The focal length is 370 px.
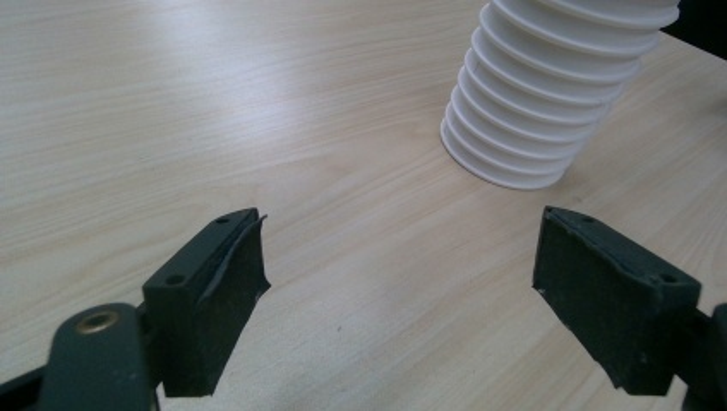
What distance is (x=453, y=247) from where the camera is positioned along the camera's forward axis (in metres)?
0.198

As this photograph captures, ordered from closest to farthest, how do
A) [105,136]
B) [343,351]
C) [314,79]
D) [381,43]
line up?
[343,351] < [105,136] < [314,79] < [381,43]

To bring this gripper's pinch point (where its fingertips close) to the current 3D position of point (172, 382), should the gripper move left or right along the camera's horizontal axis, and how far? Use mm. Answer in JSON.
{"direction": "left", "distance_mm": 45}

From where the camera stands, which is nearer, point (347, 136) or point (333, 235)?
point (333, 235)

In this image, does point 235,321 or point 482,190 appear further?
point 482,190

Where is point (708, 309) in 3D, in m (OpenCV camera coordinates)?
(0.181, 0.054, 0.194)

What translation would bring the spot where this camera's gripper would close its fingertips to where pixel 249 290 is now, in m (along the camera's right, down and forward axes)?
(-0.037, 0.013, -0.024)

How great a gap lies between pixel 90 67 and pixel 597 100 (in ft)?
1.048

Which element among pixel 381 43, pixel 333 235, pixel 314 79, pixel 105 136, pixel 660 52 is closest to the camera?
pixel 333 235

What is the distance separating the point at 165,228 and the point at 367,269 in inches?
3.96

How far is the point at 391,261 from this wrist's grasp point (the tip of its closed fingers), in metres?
0.076

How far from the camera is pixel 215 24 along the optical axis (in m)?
0.320

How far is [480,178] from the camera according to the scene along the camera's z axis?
0.237 metres

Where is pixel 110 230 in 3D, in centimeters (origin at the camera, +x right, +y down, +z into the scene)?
(-12.0, 1.2, 17.6)

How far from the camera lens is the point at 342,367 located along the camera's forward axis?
150mm

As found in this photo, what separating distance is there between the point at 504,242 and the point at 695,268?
0.114m

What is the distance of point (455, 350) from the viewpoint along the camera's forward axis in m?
0.161

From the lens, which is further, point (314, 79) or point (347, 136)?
point (314, 79)

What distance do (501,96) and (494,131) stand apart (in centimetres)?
2.1

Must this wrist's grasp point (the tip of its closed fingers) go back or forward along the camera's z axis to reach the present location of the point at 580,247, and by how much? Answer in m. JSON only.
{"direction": "back", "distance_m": 0.033}

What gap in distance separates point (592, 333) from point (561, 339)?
10.9 cm

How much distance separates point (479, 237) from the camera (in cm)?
20.5

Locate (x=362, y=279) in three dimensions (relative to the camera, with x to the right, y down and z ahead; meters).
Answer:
(-0.001, 0.035, 0.177)

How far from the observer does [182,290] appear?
0.064 metres

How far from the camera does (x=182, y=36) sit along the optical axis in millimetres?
300

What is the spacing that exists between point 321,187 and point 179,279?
148 mm

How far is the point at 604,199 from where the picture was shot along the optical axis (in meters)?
0.241
